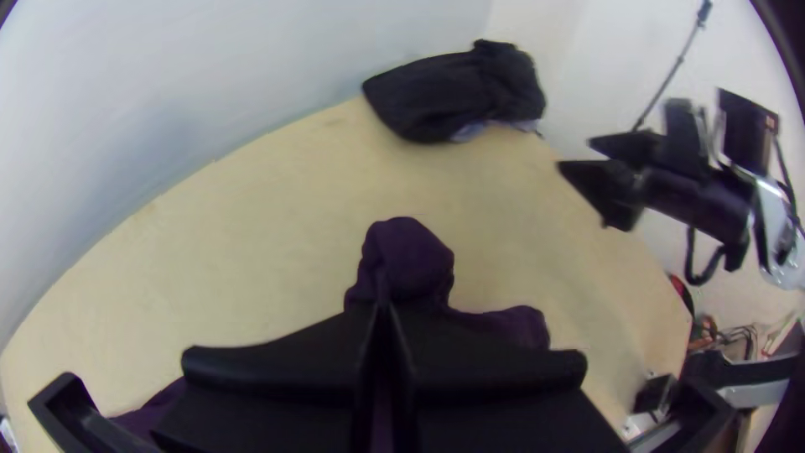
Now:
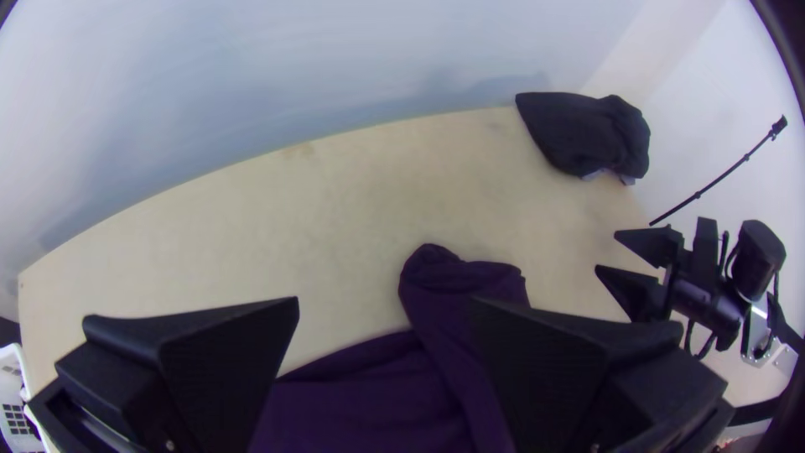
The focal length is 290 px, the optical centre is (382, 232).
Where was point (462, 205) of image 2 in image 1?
[283, 216]
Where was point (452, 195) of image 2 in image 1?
[272, 209]
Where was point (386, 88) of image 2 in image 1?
[235, 126]
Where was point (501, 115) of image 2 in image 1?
[342, 109]
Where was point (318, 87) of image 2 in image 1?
[169, 147]
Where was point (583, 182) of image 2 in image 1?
[457, 145]
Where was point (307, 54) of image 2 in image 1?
[146, 122]
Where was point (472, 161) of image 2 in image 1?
[299, 167]
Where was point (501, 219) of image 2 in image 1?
[332, 218]
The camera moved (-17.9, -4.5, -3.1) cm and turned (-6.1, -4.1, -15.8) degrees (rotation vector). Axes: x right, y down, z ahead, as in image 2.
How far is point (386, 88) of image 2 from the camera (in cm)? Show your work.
Match in image 1: (235, 126)
Lens distortion: too large to triangulate
Depth by eye ≈ 48.1 cm
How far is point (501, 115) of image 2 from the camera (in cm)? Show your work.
Match in image 1: (342, 109)
Lens distortion: too large to triangulate
Depth by eye ≈ 44.4 cm
